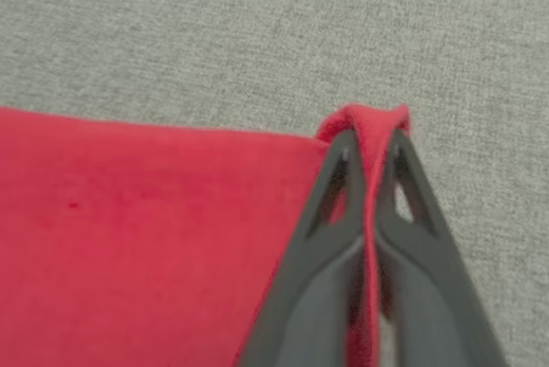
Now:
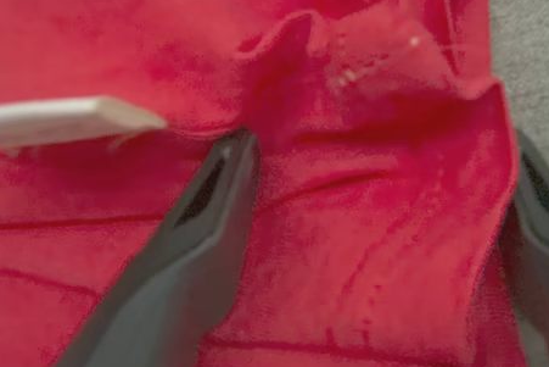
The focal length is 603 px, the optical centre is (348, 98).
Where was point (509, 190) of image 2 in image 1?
moved
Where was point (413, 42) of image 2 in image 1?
moved
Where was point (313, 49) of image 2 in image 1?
moved
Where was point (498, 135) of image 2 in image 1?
moved
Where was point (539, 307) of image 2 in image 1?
on the gripper
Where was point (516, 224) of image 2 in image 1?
on the gripper
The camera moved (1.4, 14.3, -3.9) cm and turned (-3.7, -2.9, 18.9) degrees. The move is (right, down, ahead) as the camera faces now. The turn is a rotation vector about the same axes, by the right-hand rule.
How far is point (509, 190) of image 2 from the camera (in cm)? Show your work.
Same point in image 1: it moved, so can't triangulate
Estimated depth ≈ 8.5 cm
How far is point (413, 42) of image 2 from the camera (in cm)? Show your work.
Same point in image 1: it moved, so can't triangulate
Estimated depth ≈ 8.5 cm
